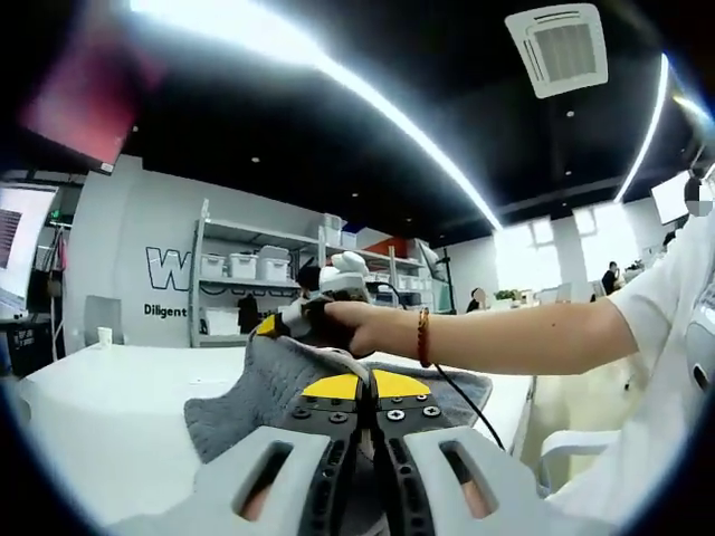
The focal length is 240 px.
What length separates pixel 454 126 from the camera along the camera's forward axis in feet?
7.587

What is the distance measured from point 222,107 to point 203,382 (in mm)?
2376

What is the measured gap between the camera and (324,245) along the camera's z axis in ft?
9.567

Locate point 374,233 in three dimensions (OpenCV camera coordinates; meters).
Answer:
(0.282, -0.692, 4.857)

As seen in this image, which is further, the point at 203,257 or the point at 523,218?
the point at 523,218

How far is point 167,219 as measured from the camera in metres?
2.018

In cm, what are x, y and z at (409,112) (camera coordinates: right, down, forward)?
(52.5, -168.5, 213.5)

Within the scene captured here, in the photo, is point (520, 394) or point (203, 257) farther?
point (203, 257)

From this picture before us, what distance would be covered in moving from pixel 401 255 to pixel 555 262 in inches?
147.81

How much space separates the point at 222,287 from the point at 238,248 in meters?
0.521

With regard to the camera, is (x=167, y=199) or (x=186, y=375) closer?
(x=186, y=375)

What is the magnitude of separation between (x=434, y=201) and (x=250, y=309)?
341.7 cm

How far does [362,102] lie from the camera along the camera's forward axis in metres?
1.944

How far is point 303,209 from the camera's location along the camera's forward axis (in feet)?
12.008

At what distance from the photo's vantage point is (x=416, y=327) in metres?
0.252

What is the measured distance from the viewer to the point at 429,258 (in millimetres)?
2165

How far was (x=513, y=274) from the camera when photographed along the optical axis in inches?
188.41
